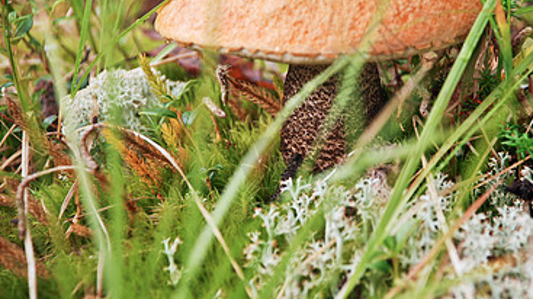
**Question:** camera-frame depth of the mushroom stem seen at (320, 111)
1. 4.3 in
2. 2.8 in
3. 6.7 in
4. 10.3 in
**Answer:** 4.

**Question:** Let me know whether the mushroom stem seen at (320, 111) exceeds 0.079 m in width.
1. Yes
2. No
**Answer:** 2.

